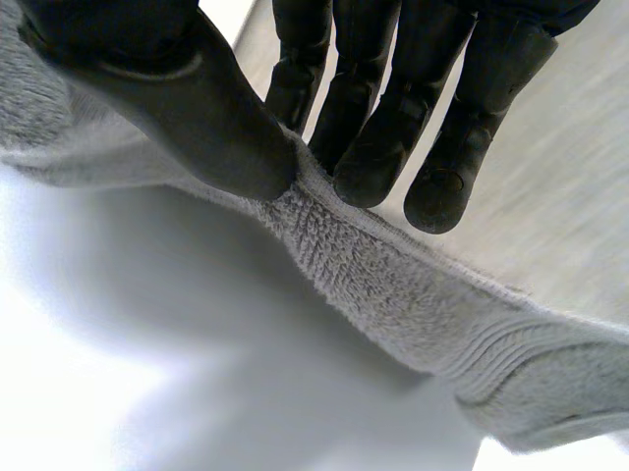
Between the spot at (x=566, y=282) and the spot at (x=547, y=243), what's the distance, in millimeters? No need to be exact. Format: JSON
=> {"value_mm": 60}
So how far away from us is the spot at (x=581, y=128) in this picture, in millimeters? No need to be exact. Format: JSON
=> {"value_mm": 535}
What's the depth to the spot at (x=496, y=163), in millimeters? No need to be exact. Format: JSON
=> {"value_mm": 600}
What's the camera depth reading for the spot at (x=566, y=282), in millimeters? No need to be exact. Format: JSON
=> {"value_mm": 554}
